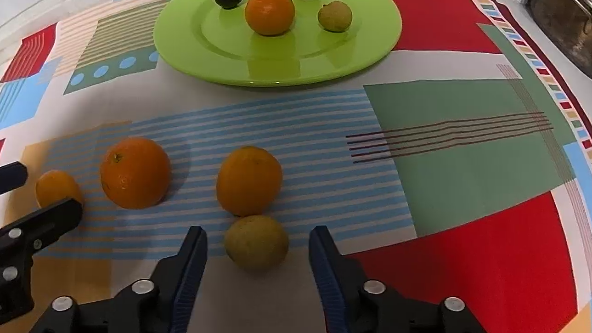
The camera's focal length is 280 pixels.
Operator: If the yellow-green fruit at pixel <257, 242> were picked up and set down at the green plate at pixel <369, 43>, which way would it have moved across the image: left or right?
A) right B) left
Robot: A
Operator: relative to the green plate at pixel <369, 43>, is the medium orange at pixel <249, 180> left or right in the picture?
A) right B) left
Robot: B
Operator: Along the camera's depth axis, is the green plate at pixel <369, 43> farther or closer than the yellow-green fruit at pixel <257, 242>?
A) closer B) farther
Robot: B
